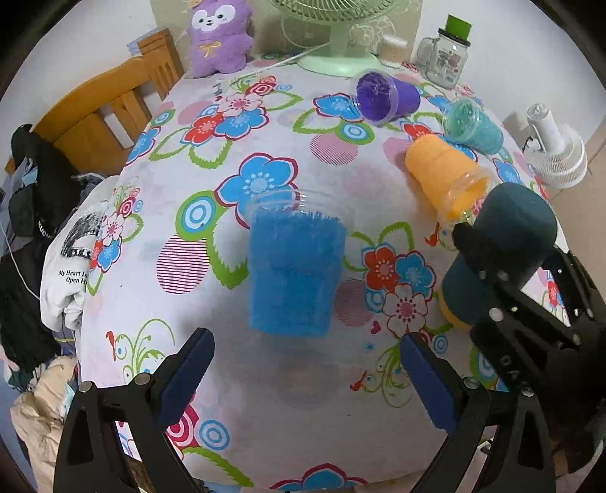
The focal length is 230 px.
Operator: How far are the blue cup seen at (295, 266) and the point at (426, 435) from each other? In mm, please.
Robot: 181 millimeters
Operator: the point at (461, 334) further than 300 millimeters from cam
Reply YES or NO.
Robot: NO
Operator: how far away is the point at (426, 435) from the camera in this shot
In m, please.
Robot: 0.138 meters
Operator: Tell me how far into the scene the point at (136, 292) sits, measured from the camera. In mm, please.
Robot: 183 millimeters
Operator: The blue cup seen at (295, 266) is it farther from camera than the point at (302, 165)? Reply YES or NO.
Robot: NO
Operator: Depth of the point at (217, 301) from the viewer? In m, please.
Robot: 0.182 meters
